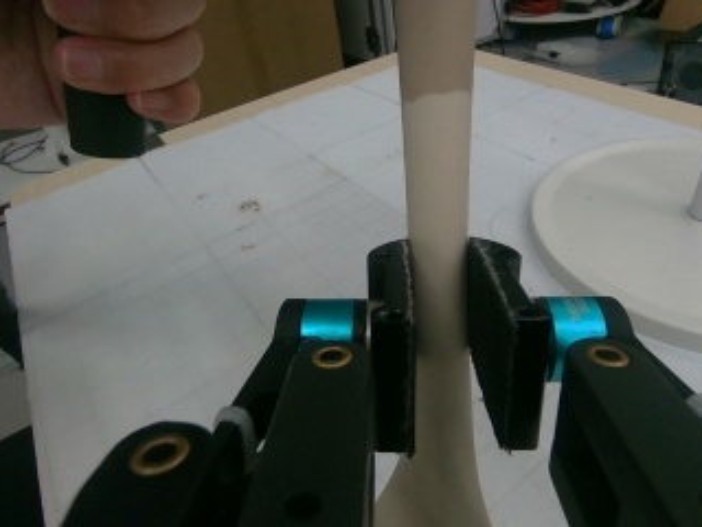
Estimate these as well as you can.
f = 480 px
Query: Now find how far the spot near [437, 165] is from the point at [306, 45]. [cm] Reply in plain English.
Result: The point at [306, 45] and the spot near [437, 165] are 188.4 cm apart.
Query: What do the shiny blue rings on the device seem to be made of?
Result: Coloured metal
Query: How far away does the point at [426, 495] sit from the point where this was shot, in cm? Reply in plain English.
Result: From the lens, the point at [426, 495] is about 12.3 cm away.
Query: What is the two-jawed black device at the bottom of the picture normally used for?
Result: It is used for gripping and holding objects.
Query: Camera-to-point at [323, 337] range, in cm? Reply in plain English.
Result: From the look of it, the point at [323, 337] is 8.2 cm from the camera.
Query: Say which is more distant from the camera: the point at [64, 275] or the spot near [437, 165]. Reply in plain English.
Result: Of the point at [64, 275] and the spot near [437, 165], the one with the larger depth is the point at [64, 275].
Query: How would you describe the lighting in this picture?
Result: Dim and rather dull
